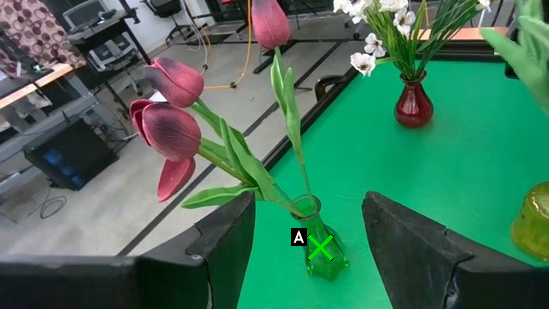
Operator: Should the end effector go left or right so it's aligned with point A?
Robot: Right.
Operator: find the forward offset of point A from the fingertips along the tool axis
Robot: 0.187 meters.
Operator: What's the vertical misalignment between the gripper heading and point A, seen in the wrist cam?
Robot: 0.166 meters down.
